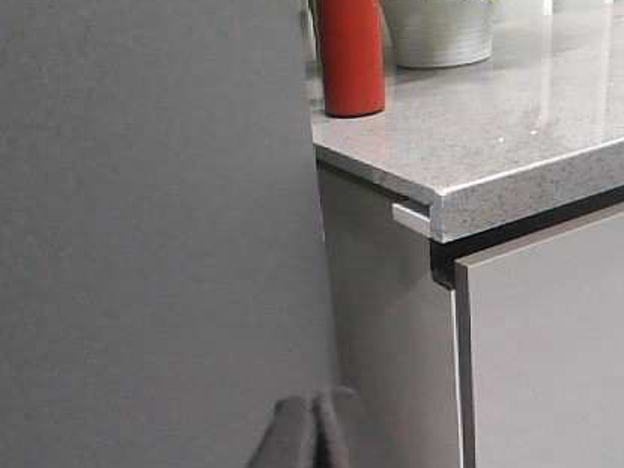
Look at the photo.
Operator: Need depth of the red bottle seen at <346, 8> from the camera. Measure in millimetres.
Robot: The camera is 794 mm from the red bottle seen at <346, 8>.
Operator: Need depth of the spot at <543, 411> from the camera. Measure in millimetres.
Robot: The camera is 719 mm from the spot at <543, 411>.
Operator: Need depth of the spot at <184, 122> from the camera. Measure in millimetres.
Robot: The camera is 464 mm from the spot at <184, 122>.
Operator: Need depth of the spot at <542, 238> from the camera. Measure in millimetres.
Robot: The camera is 666 mm from the spot at <542, 238>.
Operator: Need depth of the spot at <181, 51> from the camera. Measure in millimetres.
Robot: The camera is 451 mm from the spot at <181, 51>.
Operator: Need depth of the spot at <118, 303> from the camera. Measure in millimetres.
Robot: The camera is 461 mm from the spot at <118, 303>.
